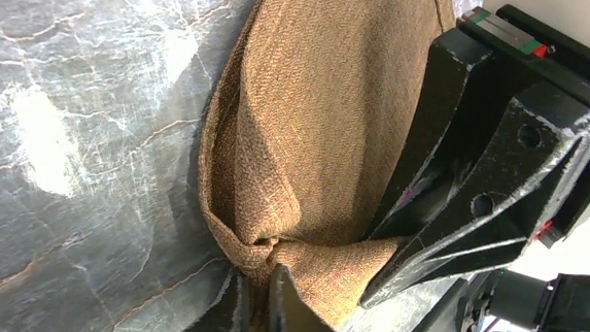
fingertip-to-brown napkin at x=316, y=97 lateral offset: Right 22mm
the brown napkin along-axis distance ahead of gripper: 62mm
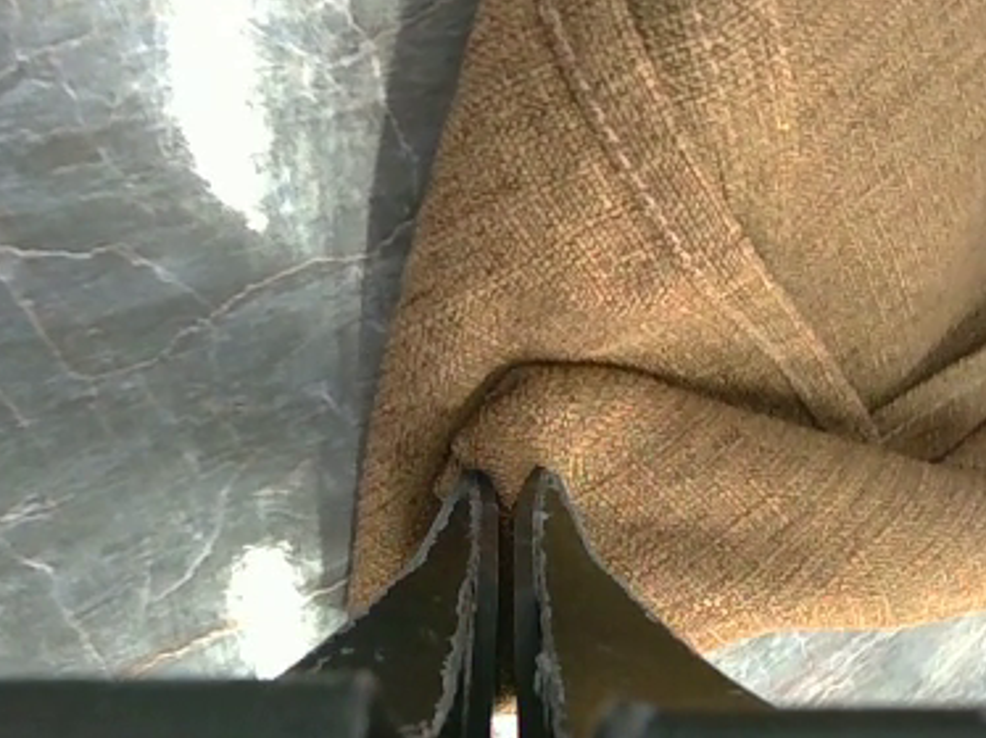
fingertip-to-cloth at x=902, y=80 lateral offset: Right 66mm
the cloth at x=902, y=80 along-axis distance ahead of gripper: 66mm
